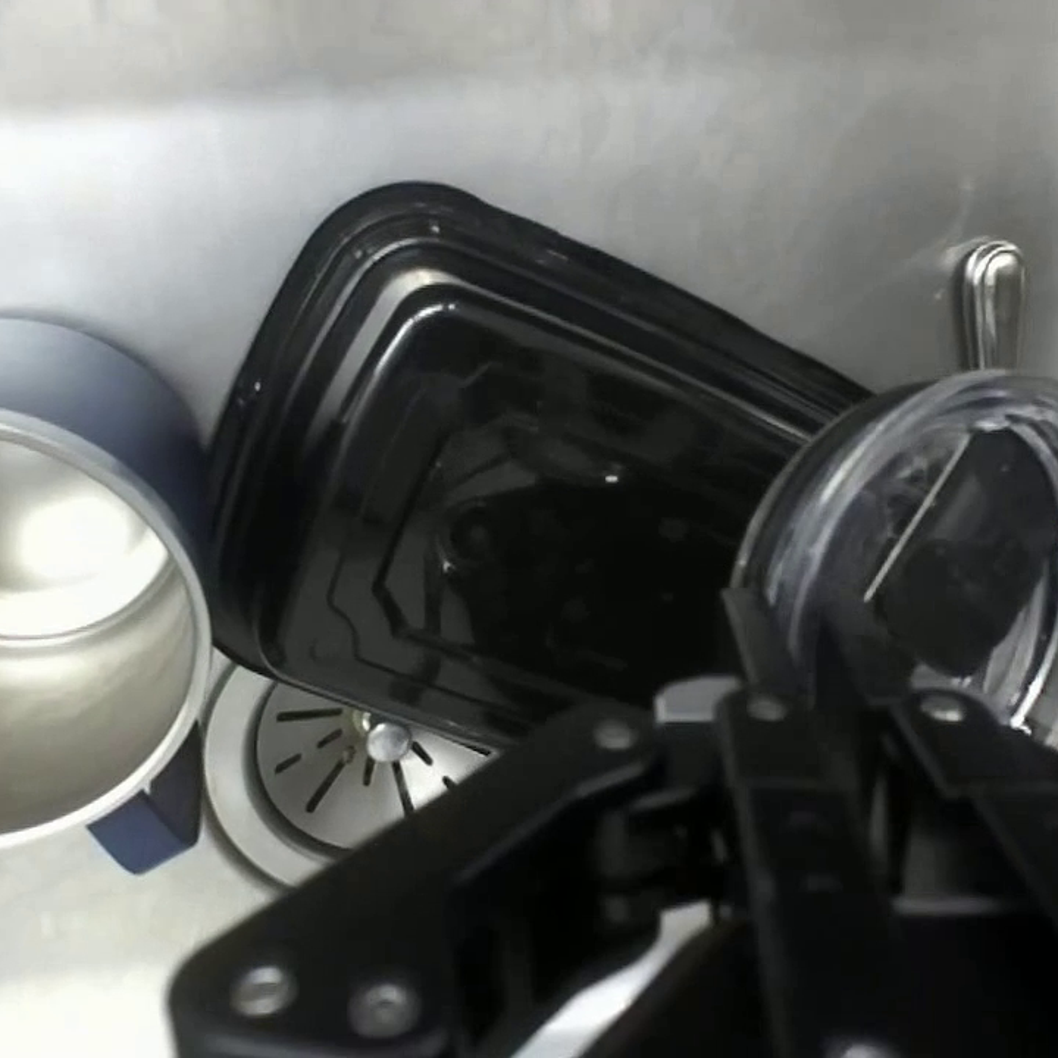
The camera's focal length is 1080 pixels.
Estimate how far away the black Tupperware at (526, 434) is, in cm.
29.0
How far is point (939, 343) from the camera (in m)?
0.345
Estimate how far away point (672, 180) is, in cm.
30.2
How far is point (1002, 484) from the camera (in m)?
0.201
